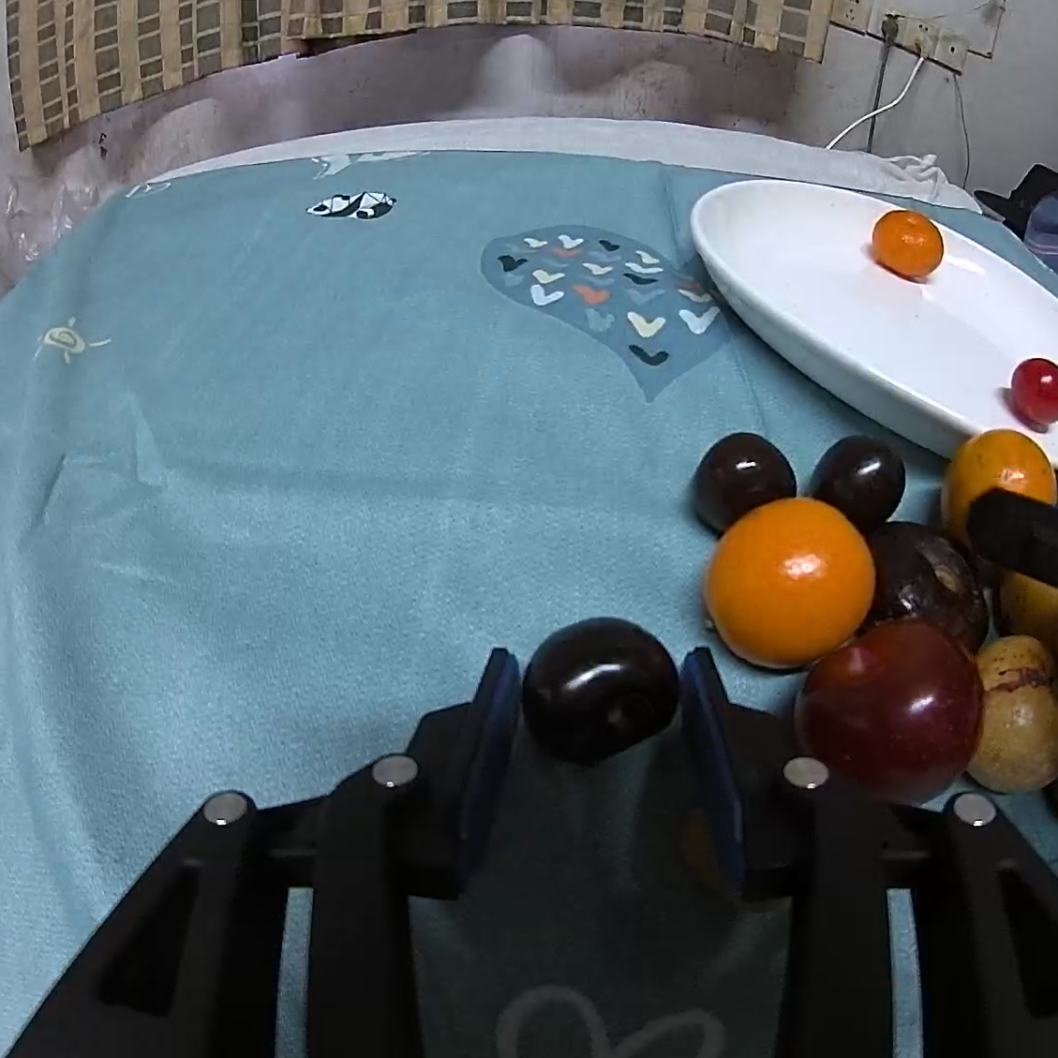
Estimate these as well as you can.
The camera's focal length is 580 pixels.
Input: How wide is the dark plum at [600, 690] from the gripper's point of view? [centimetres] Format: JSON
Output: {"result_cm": 3.1}
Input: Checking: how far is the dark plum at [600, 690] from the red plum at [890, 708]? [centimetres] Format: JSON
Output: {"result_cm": 5.4}
